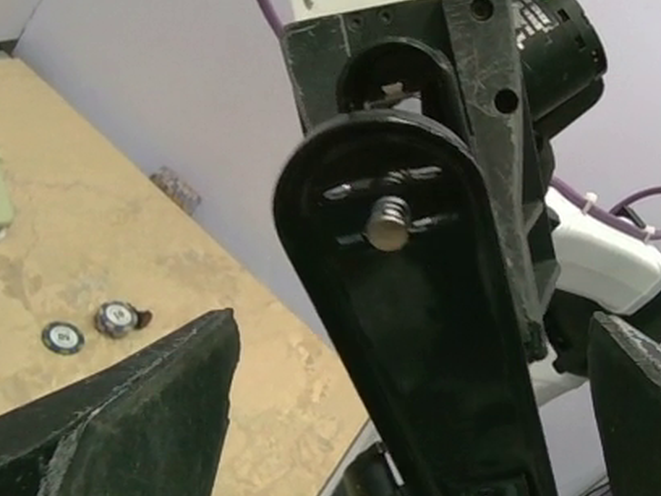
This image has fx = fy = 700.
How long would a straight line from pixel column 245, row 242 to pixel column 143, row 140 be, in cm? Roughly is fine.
about 21 centimetres
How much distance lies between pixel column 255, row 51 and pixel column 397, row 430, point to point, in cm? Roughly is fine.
about 86 centimetres
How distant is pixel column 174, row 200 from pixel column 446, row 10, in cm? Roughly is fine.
about 87 centimetres
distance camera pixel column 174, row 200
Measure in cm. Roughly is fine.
about 105 centimetres
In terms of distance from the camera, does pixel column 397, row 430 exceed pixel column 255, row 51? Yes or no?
no
